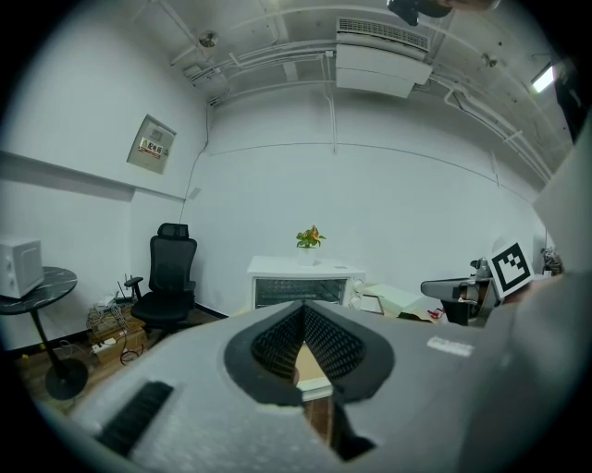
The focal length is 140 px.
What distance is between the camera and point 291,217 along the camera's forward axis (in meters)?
1.33

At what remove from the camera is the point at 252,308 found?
38.5 centimetres

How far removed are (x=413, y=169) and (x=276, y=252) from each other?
65.14 inches

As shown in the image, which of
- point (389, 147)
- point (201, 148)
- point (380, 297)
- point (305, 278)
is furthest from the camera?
point (201, 148)

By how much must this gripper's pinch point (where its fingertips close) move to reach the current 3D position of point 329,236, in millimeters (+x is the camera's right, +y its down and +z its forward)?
(268, -35, 1157)

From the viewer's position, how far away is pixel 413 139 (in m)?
1.11

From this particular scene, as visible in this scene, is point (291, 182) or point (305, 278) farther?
point (291, 182)

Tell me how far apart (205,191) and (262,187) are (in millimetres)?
802

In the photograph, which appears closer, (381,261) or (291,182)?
(381,261)

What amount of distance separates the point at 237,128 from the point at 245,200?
1.04 meters

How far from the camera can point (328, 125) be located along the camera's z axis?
1280 mm

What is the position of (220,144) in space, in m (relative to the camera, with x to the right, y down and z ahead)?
(-1.042, -1.183, 1.508)

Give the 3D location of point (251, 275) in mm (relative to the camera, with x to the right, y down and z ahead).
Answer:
(-141, 121, 383)

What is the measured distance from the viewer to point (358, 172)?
1227 mm

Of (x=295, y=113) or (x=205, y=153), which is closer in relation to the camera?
(x=295, y=113)

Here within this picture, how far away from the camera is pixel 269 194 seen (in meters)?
1.37

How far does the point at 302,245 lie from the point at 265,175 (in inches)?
45.27

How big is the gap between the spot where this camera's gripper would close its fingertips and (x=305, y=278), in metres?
0.33

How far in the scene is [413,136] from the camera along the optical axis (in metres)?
1.11

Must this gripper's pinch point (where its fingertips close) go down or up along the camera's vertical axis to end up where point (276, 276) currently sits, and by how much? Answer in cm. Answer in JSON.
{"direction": "down", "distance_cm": 7.3}

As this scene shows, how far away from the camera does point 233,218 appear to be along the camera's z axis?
1.44 metres

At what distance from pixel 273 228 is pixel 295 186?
473 millimetres

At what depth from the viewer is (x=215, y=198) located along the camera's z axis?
1.49 metres

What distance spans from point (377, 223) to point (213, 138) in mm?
2319

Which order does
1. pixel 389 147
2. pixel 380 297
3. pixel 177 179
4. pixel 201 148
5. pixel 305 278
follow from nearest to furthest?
pixel 305 278 < pixel 380 297 < pixel 389 147 < pixel 177 179 < pixel 201 148

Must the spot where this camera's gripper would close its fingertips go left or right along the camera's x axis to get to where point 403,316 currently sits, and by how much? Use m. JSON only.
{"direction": "right", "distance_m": 0.490}

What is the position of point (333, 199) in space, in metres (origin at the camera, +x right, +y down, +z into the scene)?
(0.315, -0.329, 1.266)
